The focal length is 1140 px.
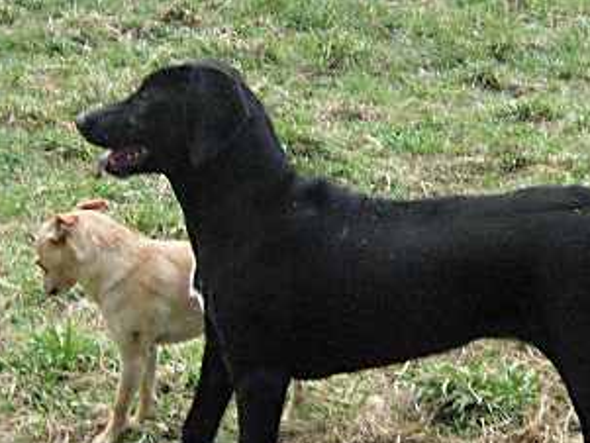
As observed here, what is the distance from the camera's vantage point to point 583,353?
10.6 ft

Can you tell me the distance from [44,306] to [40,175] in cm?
222

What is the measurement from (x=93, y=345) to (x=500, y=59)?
6987mm

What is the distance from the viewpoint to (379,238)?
345 centimetres

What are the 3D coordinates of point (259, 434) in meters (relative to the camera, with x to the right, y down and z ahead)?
(-0.11, 0.66, 3.55)

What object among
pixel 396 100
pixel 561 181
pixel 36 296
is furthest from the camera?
pixel 396 100

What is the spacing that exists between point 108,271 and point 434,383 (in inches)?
55.2

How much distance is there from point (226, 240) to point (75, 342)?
1.63m

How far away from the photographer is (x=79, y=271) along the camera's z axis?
4.28 m

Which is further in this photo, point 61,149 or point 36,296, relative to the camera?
point 61,149

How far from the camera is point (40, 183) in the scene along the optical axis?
288 inches

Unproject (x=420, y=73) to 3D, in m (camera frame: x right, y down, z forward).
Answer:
(1.14, -1.35, 10.40)

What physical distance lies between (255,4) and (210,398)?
8030 millimetres

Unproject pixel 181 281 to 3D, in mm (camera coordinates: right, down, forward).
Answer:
(-425, 223, 4259)

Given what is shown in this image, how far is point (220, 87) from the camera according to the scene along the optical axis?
11.4ft

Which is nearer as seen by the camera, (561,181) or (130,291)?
(130,291)

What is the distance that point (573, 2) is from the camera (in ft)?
43.4

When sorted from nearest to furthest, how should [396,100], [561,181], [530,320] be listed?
[530,320]
[561,181]
[396,100]

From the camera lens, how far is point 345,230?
11.5 feet

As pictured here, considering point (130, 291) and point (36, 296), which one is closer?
point (130, 291)

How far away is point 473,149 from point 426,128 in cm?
55

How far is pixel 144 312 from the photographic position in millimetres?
4221

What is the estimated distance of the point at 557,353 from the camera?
3.27 m
